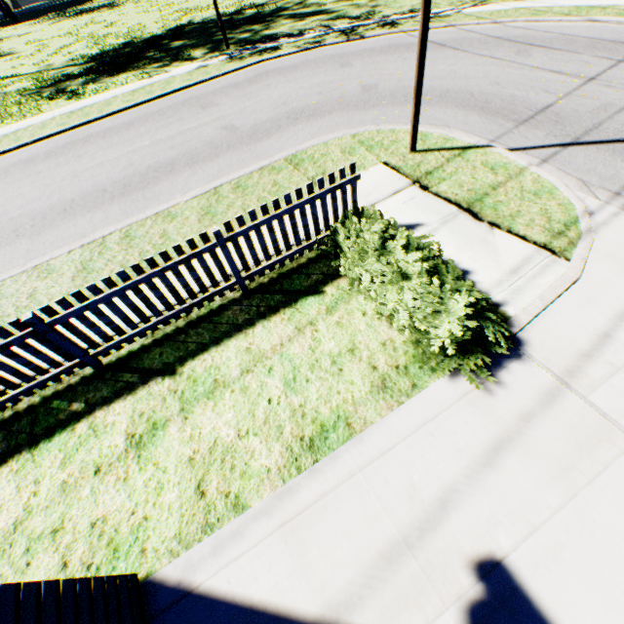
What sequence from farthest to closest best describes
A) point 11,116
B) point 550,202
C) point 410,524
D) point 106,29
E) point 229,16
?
point 106,29 → point 229,16 → point 11,116 → point 550,202 → point 410,524

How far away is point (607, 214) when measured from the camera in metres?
5.07

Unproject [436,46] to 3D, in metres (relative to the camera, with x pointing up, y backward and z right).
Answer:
(9.77, -11.48, 4.57)

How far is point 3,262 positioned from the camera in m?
7.09

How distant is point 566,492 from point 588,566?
56 centimetres

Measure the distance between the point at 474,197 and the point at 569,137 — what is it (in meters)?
3.03

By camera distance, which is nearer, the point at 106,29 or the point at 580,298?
the point at 580,298

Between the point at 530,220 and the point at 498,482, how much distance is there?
417cm

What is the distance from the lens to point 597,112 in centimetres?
704

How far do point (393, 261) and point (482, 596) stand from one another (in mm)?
3611

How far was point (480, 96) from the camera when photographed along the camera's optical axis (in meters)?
8.41

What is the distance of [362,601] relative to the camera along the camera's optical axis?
276cm

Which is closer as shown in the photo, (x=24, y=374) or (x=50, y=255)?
(x=24, y=374)

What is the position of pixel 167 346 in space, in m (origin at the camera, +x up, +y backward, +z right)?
(-0.54, -4.86, -2.25)

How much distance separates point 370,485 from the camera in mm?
3289

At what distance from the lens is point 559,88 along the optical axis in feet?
26.2

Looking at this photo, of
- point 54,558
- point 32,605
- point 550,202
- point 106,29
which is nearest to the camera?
point 32,605

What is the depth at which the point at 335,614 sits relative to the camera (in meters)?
2.73

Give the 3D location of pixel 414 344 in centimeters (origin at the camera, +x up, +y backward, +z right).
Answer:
(-43, -410, 135)

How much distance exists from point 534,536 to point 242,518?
2.80 meters

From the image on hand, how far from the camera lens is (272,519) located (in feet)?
10.6

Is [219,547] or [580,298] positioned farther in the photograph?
[580,298]

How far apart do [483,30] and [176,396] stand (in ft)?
53.2
